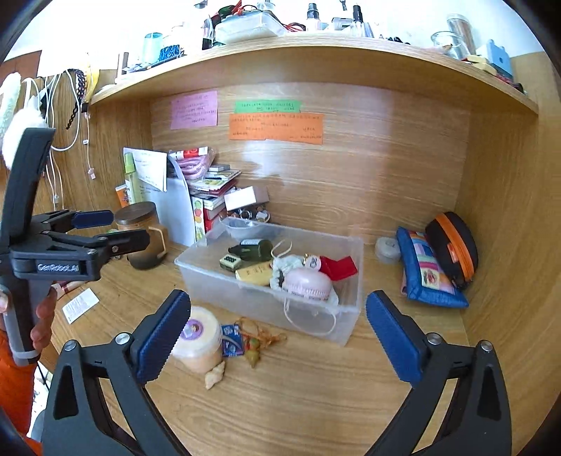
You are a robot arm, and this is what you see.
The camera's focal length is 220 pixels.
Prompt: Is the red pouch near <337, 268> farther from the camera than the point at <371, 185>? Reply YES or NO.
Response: NO

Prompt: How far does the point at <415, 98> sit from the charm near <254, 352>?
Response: about 50.2 centimeters

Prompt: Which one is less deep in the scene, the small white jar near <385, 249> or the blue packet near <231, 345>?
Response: the blue packet

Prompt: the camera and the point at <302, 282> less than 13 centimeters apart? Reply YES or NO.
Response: NO

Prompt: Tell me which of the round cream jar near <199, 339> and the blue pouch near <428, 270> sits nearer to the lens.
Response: the round cream jar

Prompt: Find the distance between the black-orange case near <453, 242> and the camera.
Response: about 26.7 centimeters

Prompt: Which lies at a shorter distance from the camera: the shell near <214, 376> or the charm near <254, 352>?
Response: the shell

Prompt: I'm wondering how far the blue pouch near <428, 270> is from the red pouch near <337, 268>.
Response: about 15.7 centimeters

